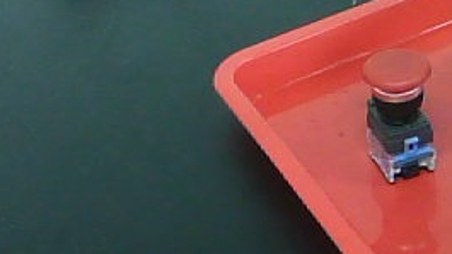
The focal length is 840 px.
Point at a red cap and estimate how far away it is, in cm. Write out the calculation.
Pixel: (396, 72)
Edges: (364, 68), (428, 76)
Apparent size = √((428 - 364)² + (76 - 68)²) = 64 px
True size ≈ 3.6 cm
Depth = focal length × true size / apparent size = 840 × 3.6 / 64 = 47.2 cm
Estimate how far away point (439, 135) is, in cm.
54.2
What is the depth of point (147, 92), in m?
0.654
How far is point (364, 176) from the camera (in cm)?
52.5
